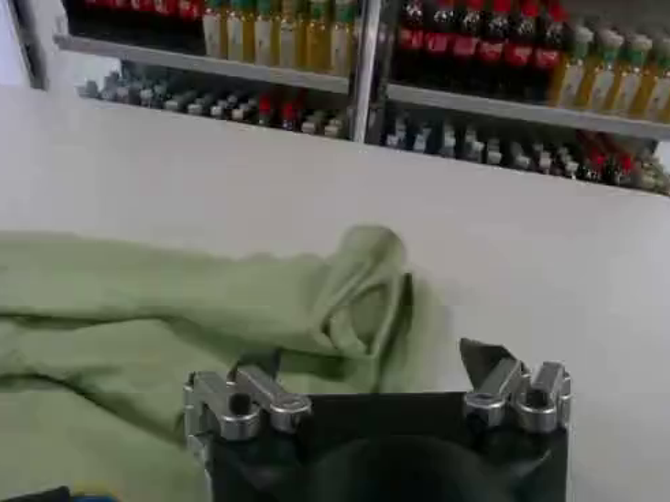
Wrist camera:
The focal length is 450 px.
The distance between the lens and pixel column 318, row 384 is 0.272 metres.
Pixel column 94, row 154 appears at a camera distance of 0.520 metres.
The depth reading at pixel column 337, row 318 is 0.293 metres.
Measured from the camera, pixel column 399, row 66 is 1.248 metres away.
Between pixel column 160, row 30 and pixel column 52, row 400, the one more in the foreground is pixel column 52, row 400.
